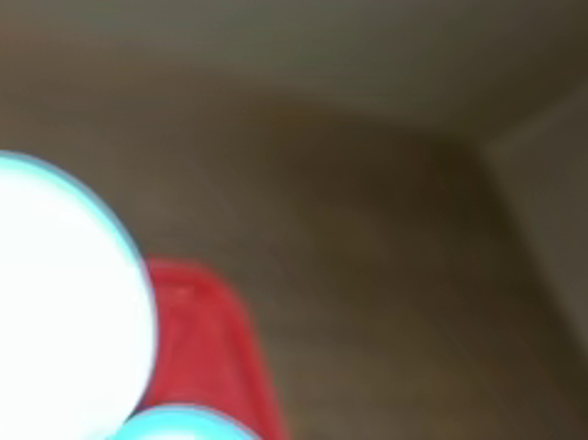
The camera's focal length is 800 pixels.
What's the z-distance of the spot at [279, 143] from the camera in centimeters? -> 78.9 centimeters.
What's the z-distance of the spot at [271, 18] from the camera in centimeters? -> 73.7 centimeters.
What's the z-distance of the spot at [286, 306] from the camera in centimeters? -> 66.2 centimeters.
